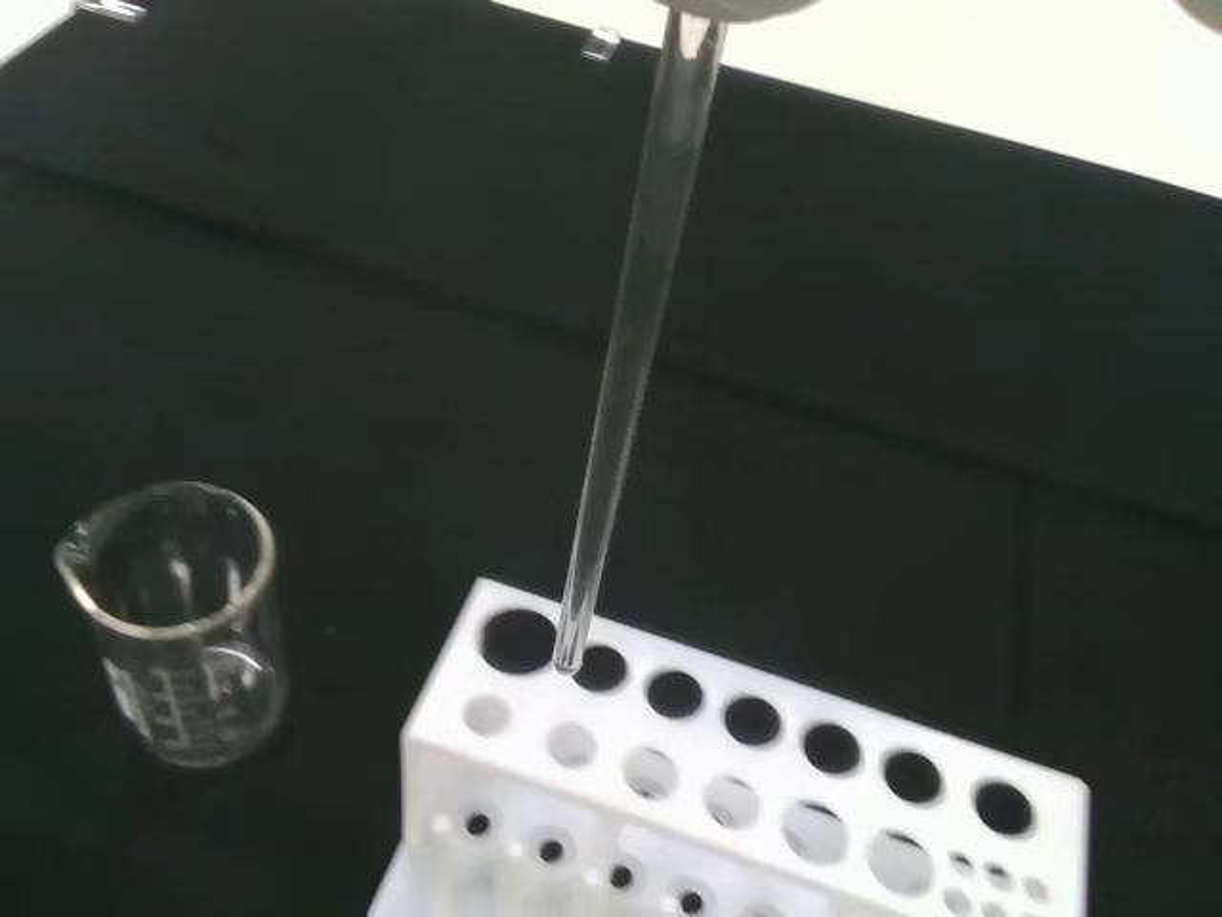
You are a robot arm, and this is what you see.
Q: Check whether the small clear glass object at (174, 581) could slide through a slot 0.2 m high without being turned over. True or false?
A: true
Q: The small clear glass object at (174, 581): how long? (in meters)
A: approximately 0.114 m
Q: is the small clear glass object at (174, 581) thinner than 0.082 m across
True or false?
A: true
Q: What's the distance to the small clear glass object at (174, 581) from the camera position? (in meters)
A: approximately 0.465 m
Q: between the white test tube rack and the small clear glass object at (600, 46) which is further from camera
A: the small clear glass object
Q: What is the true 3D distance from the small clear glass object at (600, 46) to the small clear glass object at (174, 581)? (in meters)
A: approximately 0.593 m
